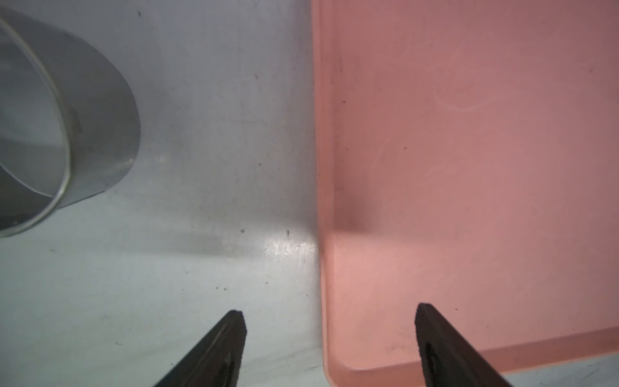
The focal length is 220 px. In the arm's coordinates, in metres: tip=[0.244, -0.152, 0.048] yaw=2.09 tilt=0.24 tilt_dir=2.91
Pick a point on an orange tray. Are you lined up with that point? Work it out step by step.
Orange tray: pixel (467, 95)
Going straight down, the gripper lands at: (305, 267)
Error right in the picture: about 0.083 m
Error up in the picture: about 0.087 m
Picture right, in the arm's axes = (cos(yaw), sin(yaw)) = (cos(2.09), sin(2.09)) = (-0.496, 0.868)
Picture up, in the arm's axes = (-sin(yaw), cos(yaw)) = (-0.868, -0.496)
Move = error right * picture right + error up * picture up = 0.083 * (-0.496, 0.868) + 0.087 * (-0.868, -0.496) = (-0.117, 0.029) m
New position = tip + move = (0.244, -0.152) + (-0.117, 0.029) = (0.127, -0.123) m
Length of the move = sqrt((-0.117)^2 + 0.029^2) = 0.121 m
Lined up (within 0.02 m)? 0.121 >= 0.02, so no
